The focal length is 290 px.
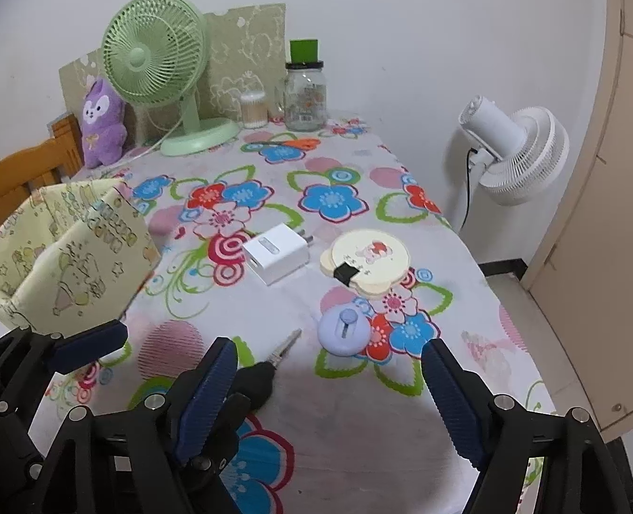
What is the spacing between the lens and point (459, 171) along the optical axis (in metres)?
0.78

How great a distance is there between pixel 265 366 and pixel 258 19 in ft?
2.15

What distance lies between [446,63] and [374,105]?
9.01 inches

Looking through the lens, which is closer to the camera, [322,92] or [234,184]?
[234,184]

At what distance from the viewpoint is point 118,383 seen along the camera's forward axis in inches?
6.76

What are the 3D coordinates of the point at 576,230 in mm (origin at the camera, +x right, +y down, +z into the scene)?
(993, -112, 779)

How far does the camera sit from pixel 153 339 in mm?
203

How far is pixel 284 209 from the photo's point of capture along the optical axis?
327 mm

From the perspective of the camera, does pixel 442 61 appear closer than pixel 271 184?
No

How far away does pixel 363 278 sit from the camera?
23.6cm

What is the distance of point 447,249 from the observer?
0.27 metres

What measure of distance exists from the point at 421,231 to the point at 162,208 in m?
0.32

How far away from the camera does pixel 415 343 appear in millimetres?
197

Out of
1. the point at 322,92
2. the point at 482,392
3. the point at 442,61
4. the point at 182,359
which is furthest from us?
the point at 442,61

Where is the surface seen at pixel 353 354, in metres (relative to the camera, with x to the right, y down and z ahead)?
(0.025, 0.067, 0.191)

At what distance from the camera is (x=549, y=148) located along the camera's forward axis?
17.00 inches

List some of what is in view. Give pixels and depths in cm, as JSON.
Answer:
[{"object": "green lid", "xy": [304, 51], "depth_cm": 42.5}, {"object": "white floor fan", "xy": [515, 150], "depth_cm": 52.2}, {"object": "lilac round gadget", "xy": [344, 331], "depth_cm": 19.9}, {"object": "white charger cube", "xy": [277, 259], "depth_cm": 23.5}, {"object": "purple plush", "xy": [102, 122], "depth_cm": 45.8}, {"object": "cream bear-shaped disc", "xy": [369, 261], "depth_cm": 25.0}]

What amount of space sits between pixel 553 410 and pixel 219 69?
77.3 cm
